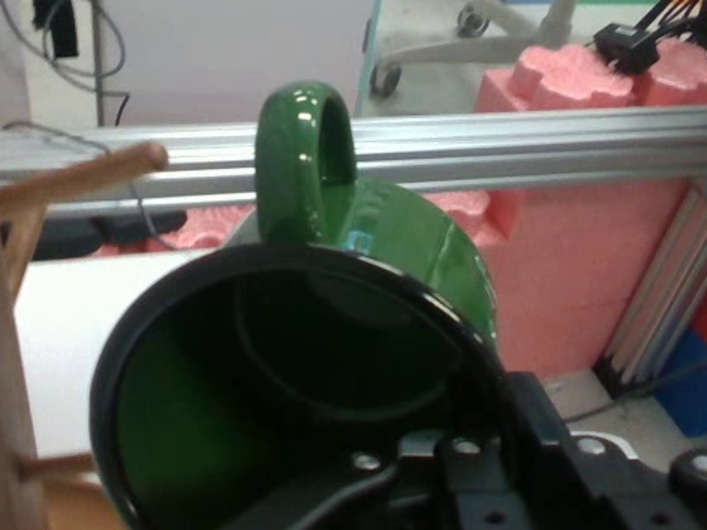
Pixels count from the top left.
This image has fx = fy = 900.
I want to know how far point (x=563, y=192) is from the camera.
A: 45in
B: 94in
A
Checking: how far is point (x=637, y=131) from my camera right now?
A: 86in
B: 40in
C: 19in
B
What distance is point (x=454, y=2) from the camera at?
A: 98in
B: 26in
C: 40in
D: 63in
A
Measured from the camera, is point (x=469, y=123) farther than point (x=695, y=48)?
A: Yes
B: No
B
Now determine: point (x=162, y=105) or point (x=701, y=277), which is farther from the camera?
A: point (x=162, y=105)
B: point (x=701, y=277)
B
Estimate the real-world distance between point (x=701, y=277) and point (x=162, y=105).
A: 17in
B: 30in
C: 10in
B
